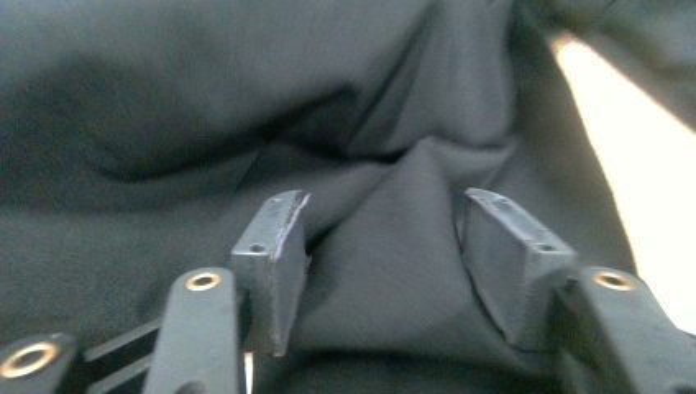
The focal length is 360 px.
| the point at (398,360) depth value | 3.7 in |
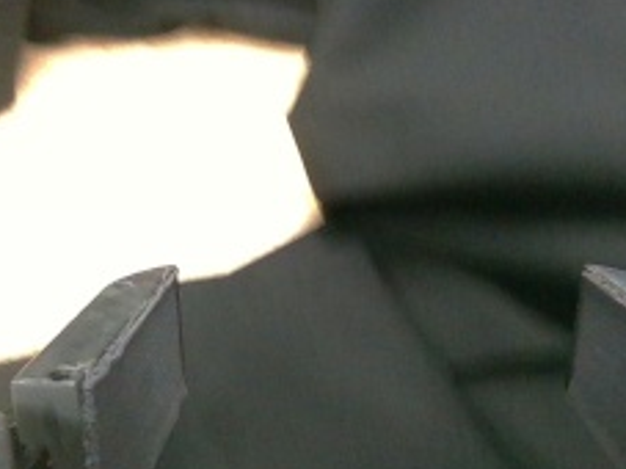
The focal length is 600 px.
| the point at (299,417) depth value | 5.6 in |
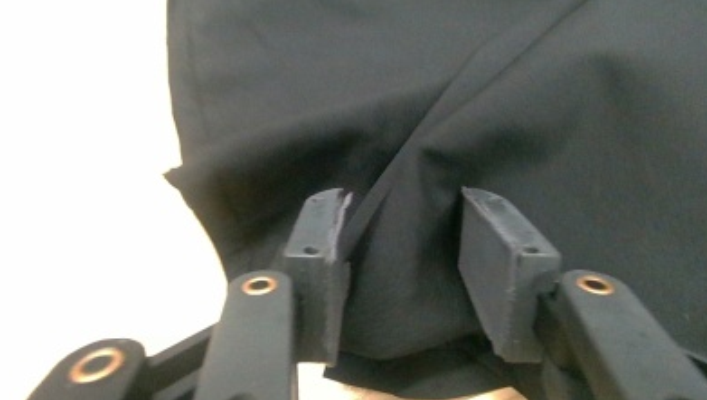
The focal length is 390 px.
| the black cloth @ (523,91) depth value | 4.8 in |
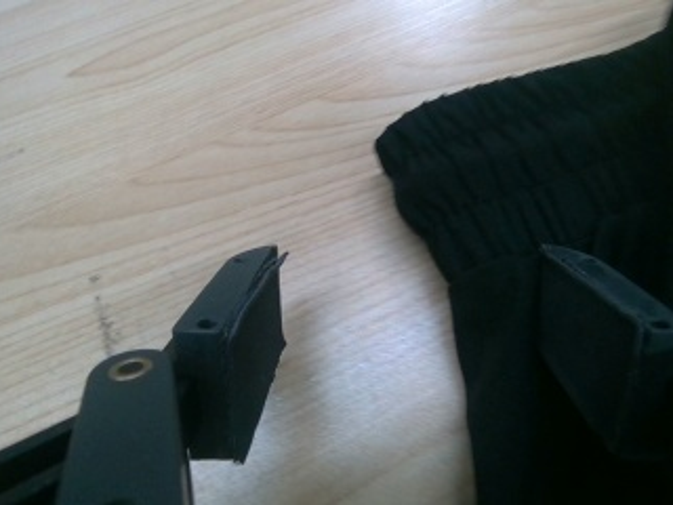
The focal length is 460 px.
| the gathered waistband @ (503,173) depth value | 4.3 in |
